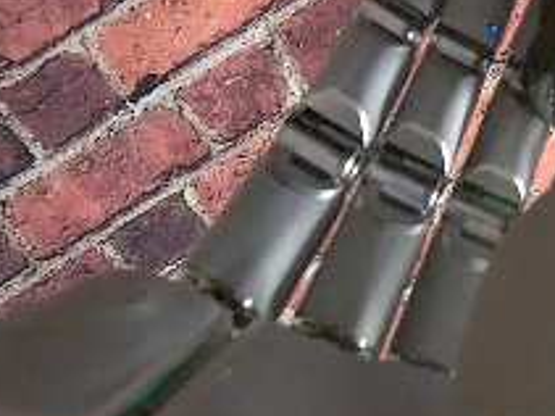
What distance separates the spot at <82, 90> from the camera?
Approximately 60.3 cm

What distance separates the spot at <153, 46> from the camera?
Approximately 58.0 cm

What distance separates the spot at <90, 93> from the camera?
Approximately 60.2 cm

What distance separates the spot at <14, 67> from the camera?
Approximately 60.4 cm

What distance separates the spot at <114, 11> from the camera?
Approximately 57.8 cm

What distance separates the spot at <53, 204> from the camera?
Approximately 63.9 cm

